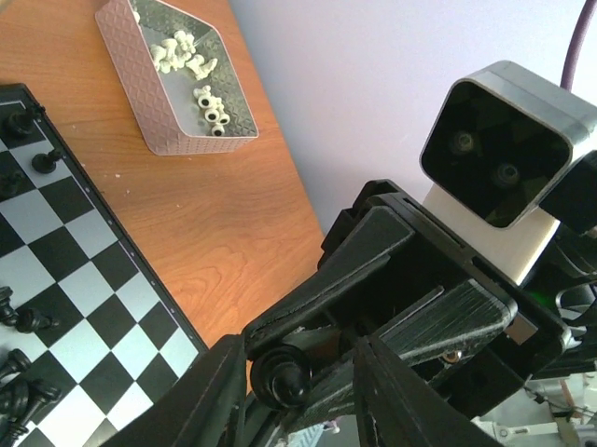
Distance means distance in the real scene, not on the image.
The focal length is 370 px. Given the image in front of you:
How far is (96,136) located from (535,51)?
0.683 metres

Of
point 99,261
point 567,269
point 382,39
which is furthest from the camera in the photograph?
point 382,39

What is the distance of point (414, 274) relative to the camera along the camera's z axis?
148 mm

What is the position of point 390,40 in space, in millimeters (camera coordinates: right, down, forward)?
(180, -350, 688)

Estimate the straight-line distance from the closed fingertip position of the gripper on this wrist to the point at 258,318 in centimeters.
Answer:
2.1

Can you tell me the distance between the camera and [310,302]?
117 millimetres

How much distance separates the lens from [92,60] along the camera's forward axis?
1.214ft

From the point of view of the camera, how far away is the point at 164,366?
1.012ft

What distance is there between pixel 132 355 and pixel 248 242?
0.795ft

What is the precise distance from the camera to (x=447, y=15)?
2.116 ft

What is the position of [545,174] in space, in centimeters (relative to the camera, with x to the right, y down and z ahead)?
(7.6, -1.5, 10.9)

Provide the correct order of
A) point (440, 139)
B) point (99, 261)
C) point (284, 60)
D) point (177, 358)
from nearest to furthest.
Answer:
point (440, 139) → point (99, 261) → point (177, 358) → point (284, 60)

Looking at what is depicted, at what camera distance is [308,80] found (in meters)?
0.758

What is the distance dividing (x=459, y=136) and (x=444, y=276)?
0.172 feet

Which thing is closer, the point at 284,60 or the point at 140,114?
the point at 140,114

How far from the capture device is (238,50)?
679 mm

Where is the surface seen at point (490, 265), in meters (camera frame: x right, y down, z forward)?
(0.079, 0.017, 0.147)

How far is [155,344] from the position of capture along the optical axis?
308 mm

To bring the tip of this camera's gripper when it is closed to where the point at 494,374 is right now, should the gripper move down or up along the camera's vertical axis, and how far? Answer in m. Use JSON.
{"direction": "down", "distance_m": 0.024}

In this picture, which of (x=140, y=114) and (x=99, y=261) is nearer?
(x=99, y=261)

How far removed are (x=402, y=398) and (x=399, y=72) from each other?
731 mm

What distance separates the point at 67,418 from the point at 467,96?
0.287 metres

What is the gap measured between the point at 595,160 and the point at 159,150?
0.383 m

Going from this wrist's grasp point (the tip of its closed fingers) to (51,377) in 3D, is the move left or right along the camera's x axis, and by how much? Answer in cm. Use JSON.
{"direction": "left", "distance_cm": 15.9}

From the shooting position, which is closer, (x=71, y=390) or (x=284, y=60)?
(x=71, y=390)

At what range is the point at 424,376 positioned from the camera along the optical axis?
136 millimetres

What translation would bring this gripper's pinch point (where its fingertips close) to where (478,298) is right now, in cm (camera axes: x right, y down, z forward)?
(6.2, -0.9, 3.0)
